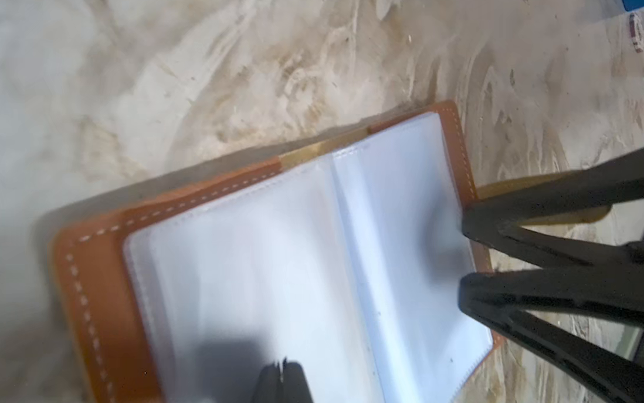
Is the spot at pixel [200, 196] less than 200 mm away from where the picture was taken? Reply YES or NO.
YES
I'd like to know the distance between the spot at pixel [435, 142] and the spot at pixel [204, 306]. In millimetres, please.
110 mm
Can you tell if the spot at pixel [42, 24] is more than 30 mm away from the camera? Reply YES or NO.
YES
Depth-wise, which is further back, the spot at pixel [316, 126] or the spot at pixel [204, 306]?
the spot at pixel [316, 126]
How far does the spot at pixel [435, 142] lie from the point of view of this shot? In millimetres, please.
163 mm
